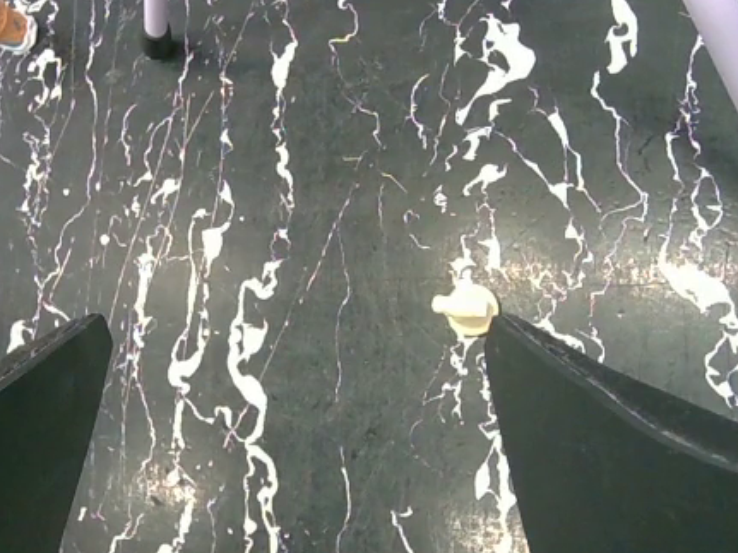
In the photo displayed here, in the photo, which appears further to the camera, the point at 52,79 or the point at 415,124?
the point at 52,79

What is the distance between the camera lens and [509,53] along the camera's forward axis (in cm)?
33.8

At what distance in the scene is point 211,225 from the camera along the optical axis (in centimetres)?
38.4

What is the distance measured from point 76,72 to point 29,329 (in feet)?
0.576

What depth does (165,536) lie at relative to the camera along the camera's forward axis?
1.220ft

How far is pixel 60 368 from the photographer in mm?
117

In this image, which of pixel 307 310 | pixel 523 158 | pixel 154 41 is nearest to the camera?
pixel 523 158

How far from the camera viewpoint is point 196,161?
0.392 meters

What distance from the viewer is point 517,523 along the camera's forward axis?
1.029ft

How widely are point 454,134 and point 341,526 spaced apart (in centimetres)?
20.4

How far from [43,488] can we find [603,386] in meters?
0.092

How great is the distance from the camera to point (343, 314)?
35.2 cm

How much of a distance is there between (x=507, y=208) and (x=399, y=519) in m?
0.159

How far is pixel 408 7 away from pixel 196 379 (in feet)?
0.775

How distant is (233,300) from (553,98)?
0.648ft

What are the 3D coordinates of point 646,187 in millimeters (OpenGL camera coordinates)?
(124, 40, -311)

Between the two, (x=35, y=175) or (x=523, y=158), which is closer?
(x=523, y=158)

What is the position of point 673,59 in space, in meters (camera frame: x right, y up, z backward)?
(0.138, 0.099, -0.313)

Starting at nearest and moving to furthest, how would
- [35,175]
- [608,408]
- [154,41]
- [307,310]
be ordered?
[608,408]
[307,310]
[154,41]
[35,175]

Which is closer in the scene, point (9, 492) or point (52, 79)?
point (9, 492)

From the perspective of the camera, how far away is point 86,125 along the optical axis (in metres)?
0.425

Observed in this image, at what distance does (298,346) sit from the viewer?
357 mm

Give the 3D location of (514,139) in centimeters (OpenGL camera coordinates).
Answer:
(7.0, 6.7, -33.2)
